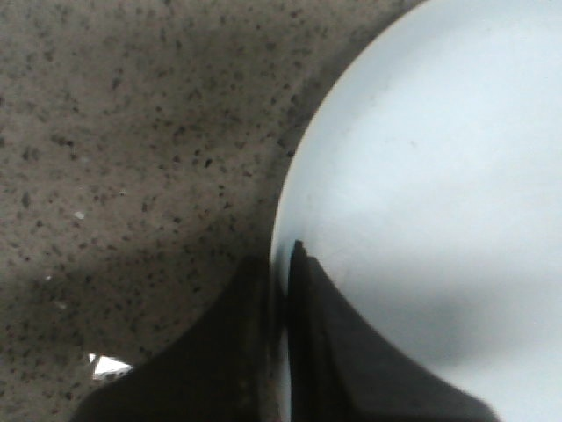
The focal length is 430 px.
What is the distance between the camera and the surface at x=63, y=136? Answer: 12.6 centimeters
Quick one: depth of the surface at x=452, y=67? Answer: 14.1 centimeters
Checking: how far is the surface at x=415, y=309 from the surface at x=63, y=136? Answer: 11.9 centimeters
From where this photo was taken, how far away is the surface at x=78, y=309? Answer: 12.4 centimeters
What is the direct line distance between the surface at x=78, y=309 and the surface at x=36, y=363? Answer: 1.9 centimeters
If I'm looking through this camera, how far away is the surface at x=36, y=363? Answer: 12.2 centimeters
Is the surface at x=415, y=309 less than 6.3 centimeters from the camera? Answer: no
